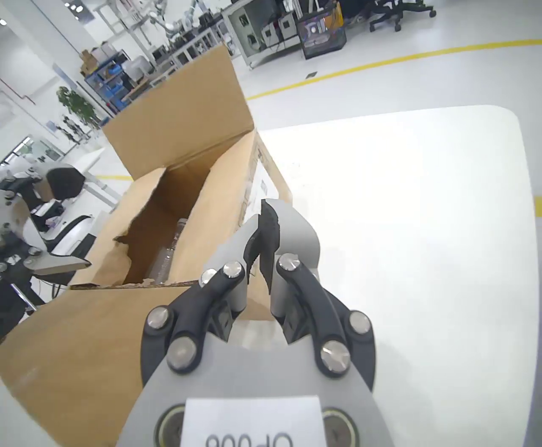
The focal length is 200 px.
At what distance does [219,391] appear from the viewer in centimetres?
4.9

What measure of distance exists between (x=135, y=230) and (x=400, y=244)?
17.03 inches

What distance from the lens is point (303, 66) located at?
2417mm

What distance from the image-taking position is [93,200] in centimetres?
305.2

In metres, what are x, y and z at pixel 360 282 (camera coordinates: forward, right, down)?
(0.267, 0.126, 0.093)

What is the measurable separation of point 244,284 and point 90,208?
12.728 ft

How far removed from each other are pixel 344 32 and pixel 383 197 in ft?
9.472

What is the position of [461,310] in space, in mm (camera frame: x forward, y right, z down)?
(201, 209, 106)

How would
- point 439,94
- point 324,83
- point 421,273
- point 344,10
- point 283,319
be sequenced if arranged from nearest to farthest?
1. point 283,319
2. point 421,273
3. point 439,94
4. point 324,83
5. point 344,10

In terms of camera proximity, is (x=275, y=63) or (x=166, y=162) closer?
(x=166, y=162)

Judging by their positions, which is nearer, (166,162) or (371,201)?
(371,201)

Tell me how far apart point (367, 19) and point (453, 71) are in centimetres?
181.4

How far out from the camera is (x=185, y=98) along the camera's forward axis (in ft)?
1.022

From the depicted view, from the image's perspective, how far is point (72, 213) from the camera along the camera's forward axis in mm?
3253

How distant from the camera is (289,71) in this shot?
8.254ft

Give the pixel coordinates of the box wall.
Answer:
[253,186]

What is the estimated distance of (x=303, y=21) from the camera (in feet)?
7.334

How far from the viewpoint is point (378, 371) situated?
0.675 feet
